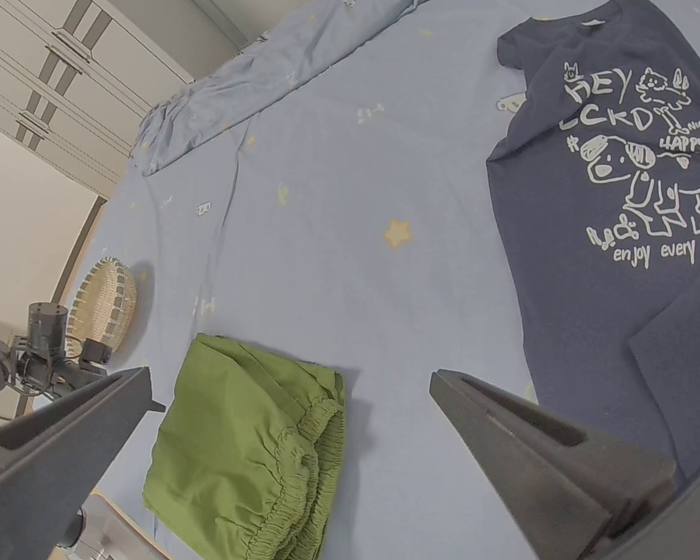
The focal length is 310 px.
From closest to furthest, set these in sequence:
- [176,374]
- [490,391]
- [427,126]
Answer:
[490,391] → [427,126] → [176,374]

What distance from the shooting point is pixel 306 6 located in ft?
2.179

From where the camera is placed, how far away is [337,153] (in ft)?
1.529

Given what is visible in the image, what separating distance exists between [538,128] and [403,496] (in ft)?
1.266

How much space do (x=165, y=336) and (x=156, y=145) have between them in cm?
77.4

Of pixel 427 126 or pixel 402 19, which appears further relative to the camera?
pixel 402 19

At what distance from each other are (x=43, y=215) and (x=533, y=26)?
4123 millimetres

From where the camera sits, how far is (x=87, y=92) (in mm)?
1030

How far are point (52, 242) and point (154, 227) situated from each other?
3.234 m

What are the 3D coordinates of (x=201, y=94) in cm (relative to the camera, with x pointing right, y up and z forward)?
(-46.3, 59.0, 79.0)

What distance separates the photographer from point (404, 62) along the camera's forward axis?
0.472 metres

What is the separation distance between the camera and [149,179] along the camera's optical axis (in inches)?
35.15

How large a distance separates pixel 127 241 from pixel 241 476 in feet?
2.608

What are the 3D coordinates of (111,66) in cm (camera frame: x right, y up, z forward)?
(-109.5, 98.1, 93.1)

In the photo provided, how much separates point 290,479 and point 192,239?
49.3 cm

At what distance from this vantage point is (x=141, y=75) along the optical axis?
1008 mm

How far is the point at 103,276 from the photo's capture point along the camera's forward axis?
0.656 m

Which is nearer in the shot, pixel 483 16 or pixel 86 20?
pixel 483 16

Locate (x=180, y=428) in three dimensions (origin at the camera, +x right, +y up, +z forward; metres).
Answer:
(-0.216, -0.209, 0.360)

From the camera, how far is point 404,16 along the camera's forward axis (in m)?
0.533

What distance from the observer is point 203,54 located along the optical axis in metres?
1.122

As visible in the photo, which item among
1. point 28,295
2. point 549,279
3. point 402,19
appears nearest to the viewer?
point 549,279
